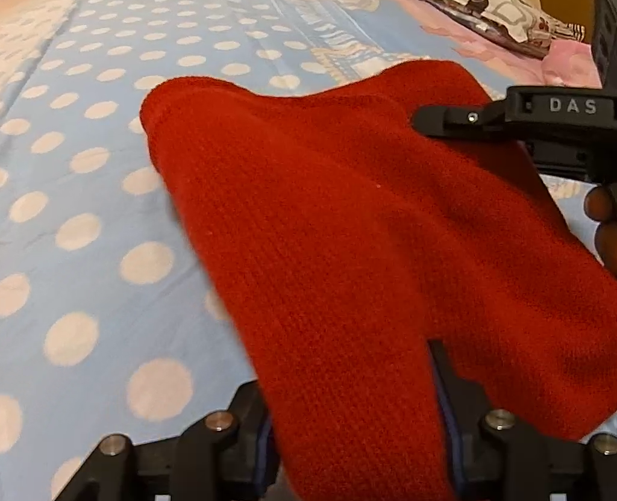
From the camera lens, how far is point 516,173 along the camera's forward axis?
0.17m

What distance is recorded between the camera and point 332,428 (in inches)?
3.17

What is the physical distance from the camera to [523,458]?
0.182 ft

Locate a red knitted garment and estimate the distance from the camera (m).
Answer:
[358,256], 0.115 m

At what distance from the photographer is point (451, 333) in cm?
13.8

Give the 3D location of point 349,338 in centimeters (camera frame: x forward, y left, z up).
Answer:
(9.5, -1.1, -2.3)

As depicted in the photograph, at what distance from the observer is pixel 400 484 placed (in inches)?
2.74

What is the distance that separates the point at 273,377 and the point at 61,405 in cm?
11.9

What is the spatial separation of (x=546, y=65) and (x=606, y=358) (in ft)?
2.19

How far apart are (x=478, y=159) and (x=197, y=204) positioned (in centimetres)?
14.2

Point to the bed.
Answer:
(38, 220)

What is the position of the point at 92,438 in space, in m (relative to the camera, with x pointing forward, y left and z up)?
(0.125, 0.097, -0.080)

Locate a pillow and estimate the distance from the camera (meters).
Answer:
[472, 3], 0.808 meters

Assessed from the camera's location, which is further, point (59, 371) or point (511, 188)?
point (511, 188)

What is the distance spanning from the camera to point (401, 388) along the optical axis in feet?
0.28

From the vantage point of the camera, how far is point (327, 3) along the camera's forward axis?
2.024 ft

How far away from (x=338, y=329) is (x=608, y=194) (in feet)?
0.52

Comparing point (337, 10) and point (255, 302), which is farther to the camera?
point (337, 10)

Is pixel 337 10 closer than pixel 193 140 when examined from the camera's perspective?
No

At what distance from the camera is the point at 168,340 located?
165 mm
